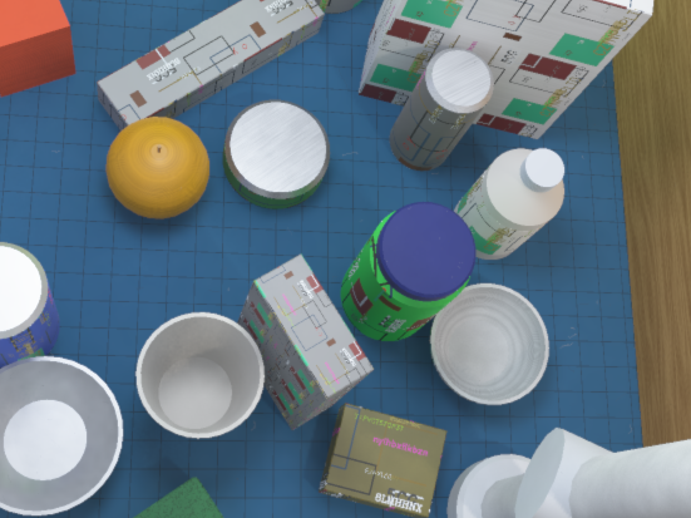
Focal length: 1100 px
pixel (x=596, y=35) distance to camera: 30.8 inches.
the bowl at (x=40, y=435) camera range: 32.3 inches.
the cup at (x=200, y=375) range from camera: 33.5 inches.
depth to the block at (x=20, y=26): 32.2 inches.
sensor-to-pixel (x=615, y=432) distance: 35.6 inches.
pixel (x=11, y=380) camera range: 31.8 inches.
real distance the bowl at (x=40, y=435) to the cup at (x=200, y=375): 4.9 inches.
